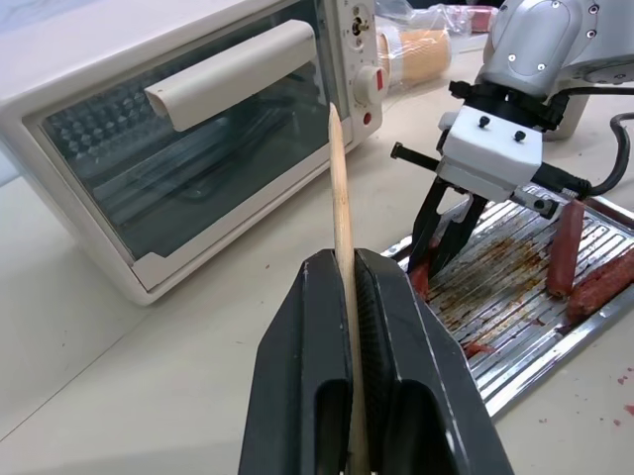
The camera depth at the spot at [608, 61] is 223 millimeters.
The segment joining the spot at [571, 228] and the spot at [503, 64] has a length of 138 millimeters.
The distance between the lens and the skewer located at [341, 198] is 109 millimeters.
The straight-line distance between the skewer located at [341, 198] and the spot at [495, 136] is 155 millimeters.
Of the spot at [64, 332] and the spot at [503, 64], the camera is farther from the spot at [64, 332].
Judging by eye, the spot at [345, 21] is 329 millimeters from the camera.
In this image, the depth of the spot at [495, 136] is roughly 222 millimeters.
In this image, the depth of the spot at [610, 276] is roughly 255 millimeters.
